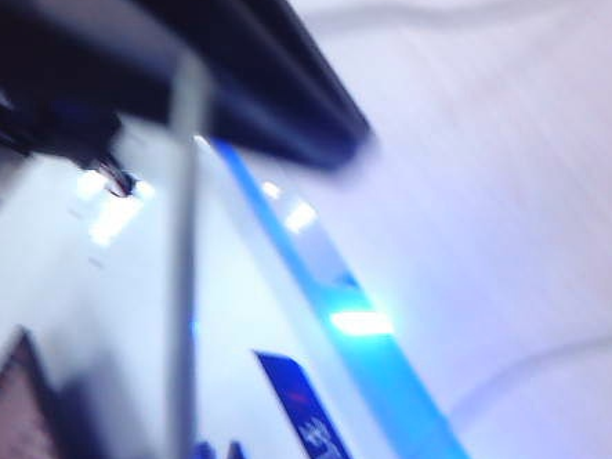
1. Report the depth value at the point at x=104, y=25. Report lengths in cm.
8.3 cm
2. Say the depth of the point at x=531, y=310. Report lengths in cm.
30.3 cm
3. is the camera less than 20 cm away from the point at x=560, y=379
no
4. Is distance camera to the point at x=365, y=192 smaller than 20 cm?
no
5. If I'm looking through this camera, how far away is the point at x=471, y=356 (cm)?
31.9 cm
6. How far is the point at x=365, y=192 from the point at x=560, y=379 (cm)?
13.6 cm
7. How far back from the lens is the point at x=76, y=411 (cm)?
53.8 cm
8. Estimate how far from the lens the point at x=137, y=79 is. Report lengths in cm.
8.6 cm
